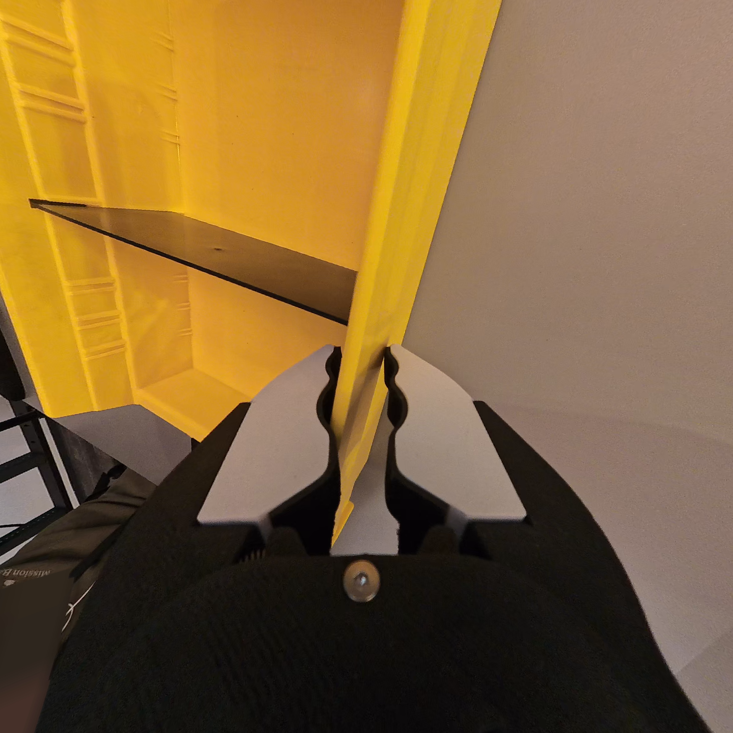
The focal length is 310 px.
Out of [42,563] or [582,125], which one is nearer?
[582,125]

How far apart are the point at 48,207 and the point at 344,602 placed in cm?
22.6

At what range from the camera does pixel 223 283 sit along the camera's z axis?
0.222 m

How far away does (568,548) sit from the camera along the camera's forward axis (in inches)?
2.29

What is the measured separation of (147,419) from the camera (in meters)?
0.368

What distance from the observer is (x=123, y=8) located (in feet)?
0.528

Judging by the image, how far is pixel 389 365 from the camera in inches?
4.83

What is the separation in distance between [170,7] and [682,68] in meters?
0.247

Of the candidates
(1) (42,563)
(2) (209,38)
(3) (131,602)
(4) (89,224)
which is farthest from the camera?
(1) (42,563)

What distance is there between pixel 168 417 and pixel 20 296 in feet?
0.354

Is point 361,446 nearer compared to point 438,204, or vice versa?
point 438,204

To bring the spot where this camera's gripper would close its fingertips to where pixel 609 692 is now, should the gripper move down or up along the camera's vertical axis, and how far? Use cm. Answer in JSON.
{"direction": "down", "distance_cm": 4.9}

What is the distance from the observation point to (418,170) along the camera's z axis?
97mm

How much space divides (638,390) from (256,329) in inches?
8.84

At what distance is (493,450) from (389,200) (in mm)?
72

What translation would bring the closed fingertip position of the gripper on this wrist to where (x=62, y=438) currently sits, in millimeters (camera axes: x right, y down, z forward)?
(-2474, 592, 2355)

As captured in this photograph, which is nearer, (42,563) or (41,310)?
(41,310)

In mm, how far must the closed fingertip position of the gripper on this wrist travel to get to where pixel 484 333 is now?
68

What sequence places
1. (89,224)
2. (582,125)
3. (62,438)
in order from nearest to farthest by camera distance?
(582,125), (89,224), (62,438)

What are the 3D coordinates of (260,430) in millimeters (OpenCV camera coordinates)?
(-29, 18, 84)

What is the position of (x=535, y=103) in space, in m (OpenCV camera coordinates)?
(0.068, -0.106, 0.124)

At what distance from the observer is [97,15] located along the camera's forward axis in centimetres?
15.6

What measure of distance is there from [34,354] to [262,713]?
247 mm

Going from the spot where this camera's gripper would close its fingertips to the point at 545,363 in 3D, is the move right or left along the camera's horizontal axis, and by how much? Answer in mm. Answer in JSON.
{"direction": "right", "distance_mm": 92}

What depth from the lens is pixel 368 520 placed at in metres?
0.257

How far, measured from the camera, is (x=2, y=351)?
485 millimetres

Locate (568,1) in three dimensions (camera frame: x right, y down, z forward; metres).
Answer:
(0.073, -0.132, 0.111)
